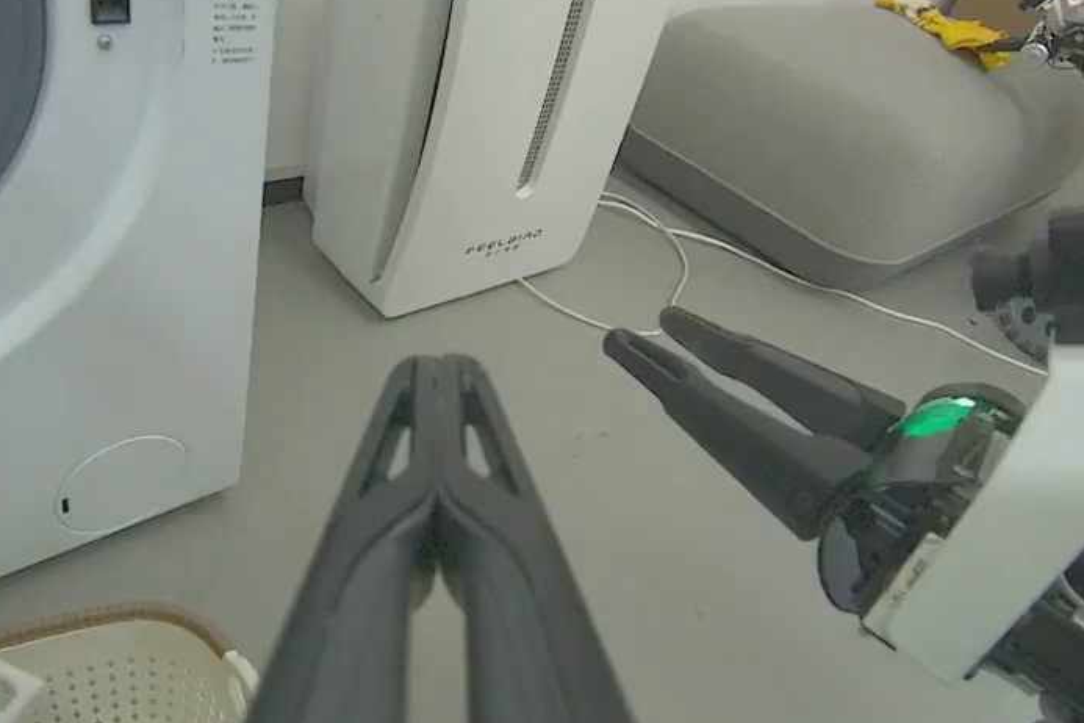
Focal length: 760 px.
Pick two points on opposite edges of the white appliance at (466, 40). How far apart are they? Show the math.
Actual size ≈ 40.2 cm
Edges: (328, 17), (644, 71)
Size in the image = √((644 - 328)² + (71 - 17)²) = 321 px
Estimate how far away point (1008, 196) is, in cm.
142.1
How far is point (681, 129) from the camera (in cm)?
144.2
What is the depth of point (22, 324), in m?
0.499
